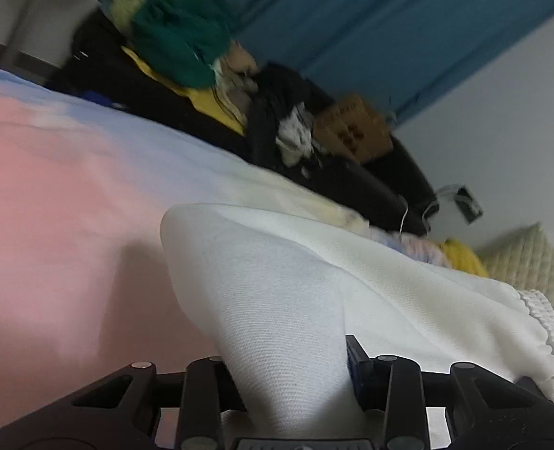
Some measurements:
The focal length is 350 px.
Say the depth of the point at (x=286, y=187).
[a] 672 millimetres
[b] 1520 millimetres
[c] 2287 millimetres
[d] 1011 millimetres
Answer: a
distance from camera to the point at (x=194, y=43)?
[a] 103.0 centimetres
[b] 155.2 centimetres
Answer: a
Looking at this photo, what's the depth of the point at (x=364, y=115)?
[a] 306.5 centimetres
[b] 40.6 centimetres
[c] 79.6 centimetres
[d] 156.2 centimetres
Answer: d
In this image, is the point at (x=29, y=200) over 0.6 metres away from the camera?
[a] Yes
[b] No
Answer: b
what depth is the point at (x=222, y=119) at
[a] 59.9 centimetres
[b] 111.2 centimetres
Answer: b
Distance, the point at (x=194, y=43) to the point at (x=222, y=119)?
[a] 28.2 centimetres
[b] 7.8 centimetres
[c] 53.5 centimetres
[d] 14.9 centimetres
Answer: a
